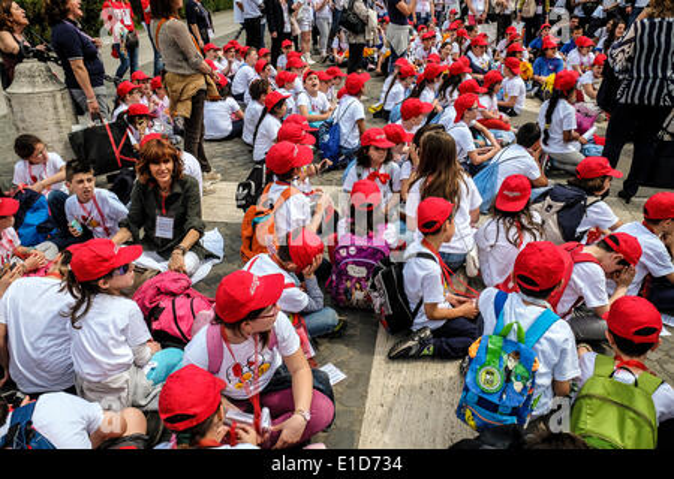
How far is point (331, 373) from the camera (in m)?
3.68
